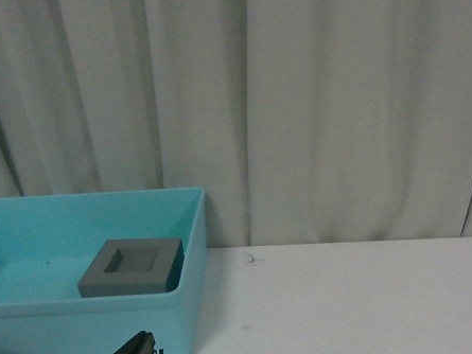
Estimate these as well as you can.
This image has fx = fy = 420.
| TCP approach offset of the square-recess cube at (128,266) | 312 millimetres. |
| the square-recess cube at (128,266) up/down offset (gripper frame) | Down 188 millimetres. |
